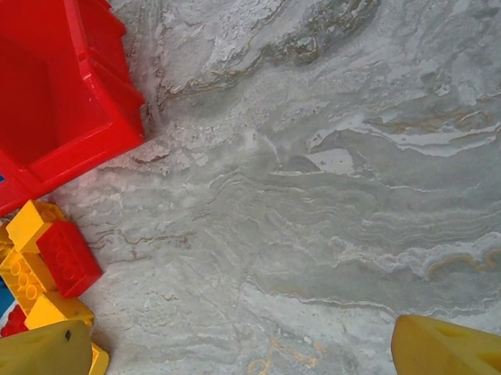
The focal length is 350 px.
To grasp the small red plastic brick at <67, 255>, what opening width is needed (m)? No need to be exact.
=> 0.04
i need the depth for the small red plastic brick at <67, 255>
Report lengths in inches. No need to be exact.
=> 12
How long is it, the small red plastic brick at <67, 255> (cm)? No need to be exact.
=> 7
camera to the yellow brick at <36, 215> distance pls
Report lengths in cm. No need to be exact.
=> 32
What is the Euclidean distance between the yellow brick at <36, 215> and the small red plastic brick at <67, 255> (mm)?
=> 49
